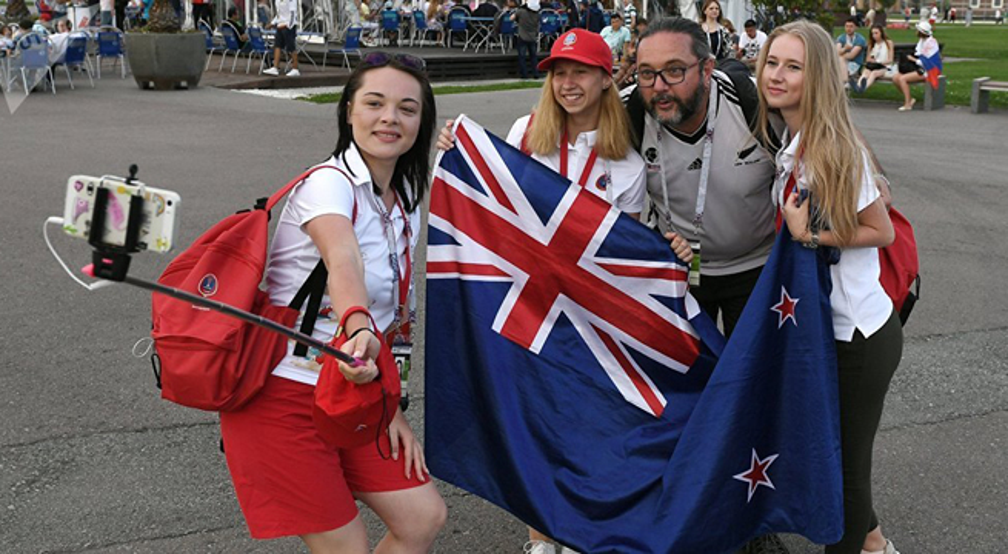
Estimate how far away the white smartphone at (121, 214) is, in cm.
222.7
